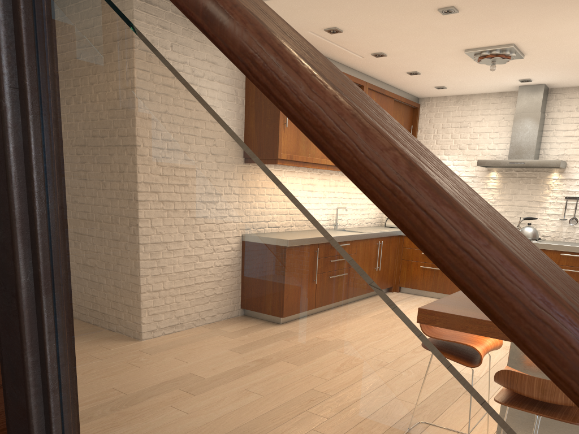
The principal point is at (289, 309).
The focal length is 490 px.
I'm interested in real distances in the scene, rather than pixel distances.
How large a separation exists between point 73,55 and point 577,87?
711 centimetres

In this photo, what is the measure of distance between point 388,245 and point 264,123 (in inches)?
109

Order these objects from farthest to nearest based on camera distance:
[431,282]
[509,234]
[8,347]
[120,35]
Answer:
1. [431,282]
2. [8,347]
3. [120,35]
4. [509,234]

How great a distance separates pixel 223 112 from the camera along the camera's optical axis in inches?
189

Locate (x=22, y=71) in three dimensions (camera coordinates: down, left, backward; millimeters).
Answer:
(-315, 354, -653)

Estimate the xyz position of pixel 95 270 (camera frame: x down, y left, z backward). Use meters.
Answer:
(-0.05, 0.26, -0.66)

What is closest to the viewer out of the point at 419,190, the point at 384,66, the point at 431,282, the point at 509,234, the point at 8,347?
the point at 419,190

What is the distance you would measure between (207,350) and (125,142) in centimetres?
26

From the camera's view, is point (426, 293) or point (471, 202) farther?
point (426, 293)

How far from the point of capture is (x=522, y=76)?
18.8ft

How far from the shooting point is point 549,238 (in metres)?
6.54

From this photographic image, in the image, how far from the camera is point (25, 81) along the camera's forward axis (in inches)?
25.8

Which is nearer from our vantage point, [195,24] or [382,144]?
[382,144]

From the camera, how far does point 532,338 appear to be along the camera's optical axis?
300 millimetres

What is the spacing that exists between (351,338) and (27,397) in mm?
568

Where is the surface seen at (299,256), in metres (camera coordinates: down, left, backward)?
(-0.05, -0.01, -0.45)

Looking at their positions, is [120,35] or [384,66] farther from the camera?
[384,66]

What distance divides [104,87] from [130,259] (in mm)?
203

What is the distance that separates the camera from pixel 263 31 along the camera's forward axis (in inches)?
15.4

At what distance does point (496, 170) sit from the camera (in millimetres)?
6792

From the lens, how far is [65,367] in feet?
2.45

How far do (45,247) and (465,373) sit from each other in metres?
3.88

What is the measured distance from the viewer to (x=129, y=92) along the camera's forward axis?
21.9 inches
